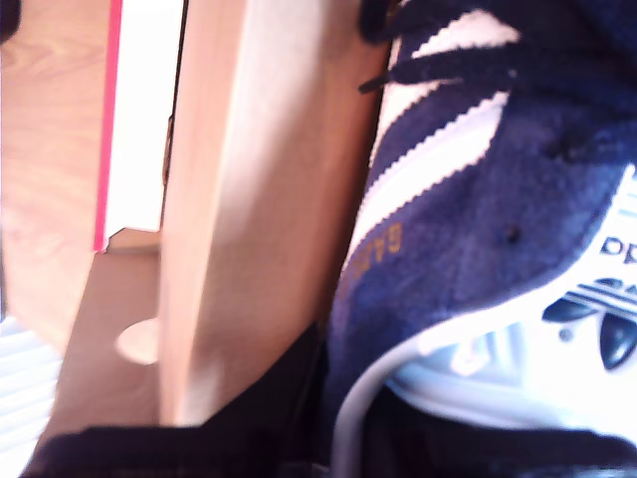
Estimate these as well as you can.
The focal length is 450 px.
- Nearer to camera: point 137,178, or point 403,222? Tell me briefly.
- point 403,222
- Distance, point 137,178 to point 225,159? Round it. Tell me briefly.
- Roughly 21 centimetres in a straight line.
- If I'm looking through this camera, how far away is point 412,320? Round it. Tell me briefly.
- Close to 8 centimetres.
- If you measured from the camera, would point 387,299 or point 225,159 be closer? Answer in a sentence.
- That would be point 387,299.
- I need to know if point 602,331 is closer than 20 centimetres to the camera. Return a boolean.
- true
